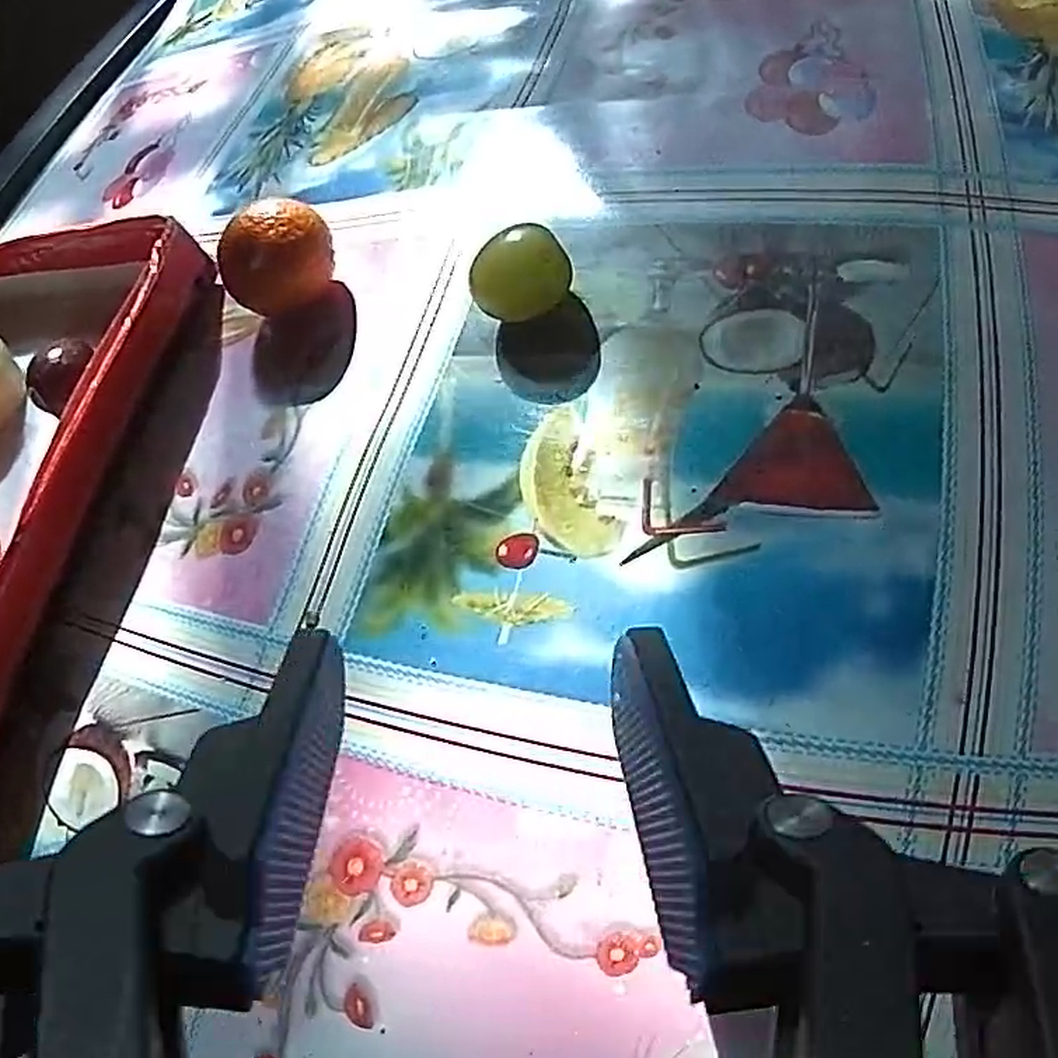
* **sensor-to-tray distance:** 32.5 centimetres
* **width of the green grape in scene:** 2.5 centimetres
